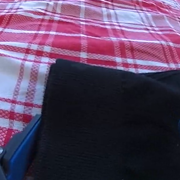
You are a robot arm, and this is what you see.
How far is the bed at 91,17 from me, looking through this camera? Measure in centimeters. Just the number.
22.6
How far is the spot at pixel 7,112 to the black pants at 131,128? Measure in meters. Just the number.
0.090
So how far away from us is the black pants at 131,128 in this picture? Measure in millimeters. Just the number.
103
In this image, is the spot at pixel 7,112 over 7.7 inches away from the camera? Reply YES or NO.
NO.
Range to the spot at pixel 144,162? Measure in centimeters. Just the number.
9.5
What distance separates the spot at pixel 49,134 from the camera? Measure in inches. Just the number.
3.7
